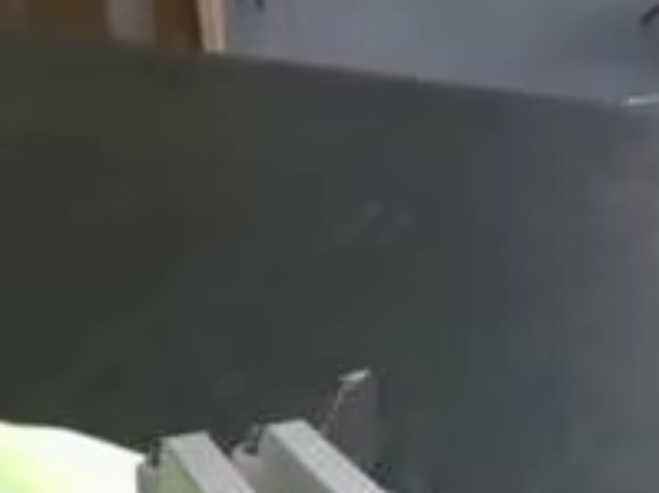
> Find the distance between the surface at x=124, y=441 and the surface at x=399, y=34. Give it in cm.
300.0 cm.
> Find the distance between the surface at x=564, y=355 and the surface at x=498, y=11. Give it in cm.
320.6 cm.
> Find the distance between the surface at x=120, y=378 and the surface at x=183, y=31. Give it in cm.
95.7 cm.
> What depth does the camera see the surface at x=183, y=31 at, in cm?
131.2 cm.
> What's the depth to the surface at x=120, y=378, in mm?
409 mm.
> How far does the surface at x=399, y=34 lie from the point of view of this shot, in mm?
3282 mm.
